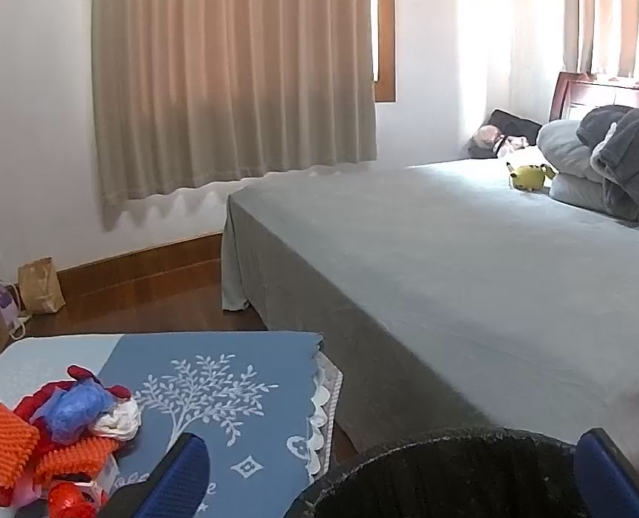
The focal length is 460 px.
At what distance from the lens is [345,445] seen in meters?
1.078

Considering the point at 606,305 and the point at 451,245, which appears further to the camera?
the point at 451,245

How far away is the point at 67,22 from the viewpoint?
1.760m

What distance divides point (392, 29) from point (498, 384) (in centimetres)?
250.1

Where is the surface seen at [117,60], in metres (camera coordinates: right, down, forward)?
(-1.003, -0.961, 1.894)

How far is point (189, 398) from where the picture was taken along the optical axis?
53.0 cm

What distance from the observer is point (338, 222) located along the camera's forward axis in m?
1.346

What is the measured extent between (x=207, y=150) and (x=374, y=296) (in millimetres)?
1633

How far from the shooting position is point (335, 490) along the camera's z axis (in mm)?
358

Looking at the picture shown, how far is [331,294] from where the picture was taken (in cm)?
102.0

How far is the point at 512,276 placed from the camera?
0.885 m

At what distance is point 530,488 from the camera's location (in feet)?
1.212

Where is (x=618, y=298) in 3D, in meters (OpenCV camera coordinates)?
(0.581, 0.067, 0.749)

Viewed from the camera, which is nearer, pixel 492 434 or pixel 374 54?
pixel 492 434

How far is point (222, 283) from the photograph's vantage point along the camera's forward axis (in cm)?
195.8

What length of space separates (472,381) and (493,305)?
0.672 feet

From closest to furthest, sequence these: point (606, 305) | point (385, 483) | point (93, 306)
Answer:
point (385, 483)
point (606, 305)
point (93, 306)

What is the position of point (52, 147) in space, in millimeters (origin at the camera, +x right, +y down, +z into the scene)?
(-1348, -578, 1943)

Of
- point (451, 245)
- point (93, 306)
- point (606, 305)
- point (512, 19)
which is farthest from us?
point (512, 19)

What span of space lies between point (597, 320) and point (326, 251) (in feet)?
2.208

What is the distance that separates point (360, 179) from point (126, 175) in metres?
1.170

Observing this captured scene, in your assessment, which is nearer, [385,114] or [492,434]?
[492,434]

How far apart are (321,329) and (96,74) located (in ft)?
5.598
